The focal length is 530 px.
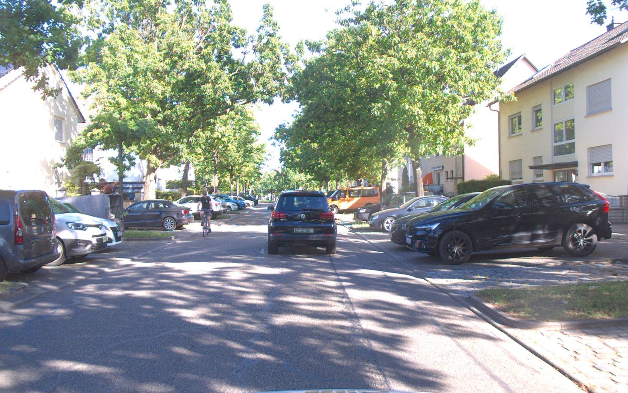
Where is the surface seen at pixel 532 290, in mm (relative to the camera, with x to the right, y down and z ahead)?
(3168, 1368, 7832)

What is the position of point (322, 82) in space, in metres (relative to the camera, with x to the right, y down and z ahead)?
(0.20, -6.23, 31.04)

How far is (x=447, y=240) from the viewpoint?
11.7 metres

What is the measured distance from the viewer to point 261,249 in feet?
50.0

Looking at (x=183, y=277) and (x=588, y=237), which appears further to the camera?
(x=588, y=237)

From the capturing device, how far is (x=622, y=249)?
12455 mm

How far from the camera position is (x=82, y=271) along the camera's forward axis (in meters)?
11.8

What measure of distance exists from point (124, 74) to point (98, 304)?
1406 centimetres

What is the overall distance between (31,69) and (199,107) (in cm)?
1828

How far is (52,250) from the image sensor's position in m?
11.4

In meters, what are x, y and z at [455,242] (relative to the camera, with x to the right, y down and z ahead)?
(3.04, 1.04, 11.79)

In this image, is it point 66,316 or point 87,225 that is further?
point 87,225

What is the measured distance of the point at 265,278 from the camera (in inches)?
389

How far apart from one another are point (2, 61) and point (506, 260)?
10123 millimetres

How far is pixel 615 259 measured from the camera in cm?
1122

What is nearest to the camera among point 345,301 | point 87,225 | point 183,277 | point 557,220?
point 345,301

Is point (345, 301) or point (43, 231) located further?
point (43, 231)

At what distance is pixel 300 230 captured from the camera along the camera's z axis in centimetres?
1314

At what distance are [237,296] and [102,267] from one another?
578cm

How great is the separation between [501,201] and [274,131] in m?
36.5

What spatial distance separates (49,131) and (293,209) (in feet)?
74.1

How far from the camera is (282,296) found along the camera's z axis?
318 inches

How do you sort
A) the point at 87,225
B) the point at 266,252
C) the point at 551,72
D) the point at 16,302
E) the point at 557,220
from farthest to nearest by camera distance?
the point at 551,72
the point at 266,252
the point at 87,225
the point at 557,220
the point at 16,302
